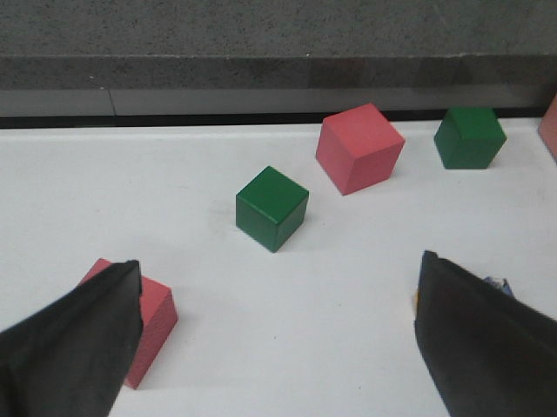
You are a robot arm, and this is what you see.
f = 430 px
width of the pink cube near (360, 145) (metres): 0.08
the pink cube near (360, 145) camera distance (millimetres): 409
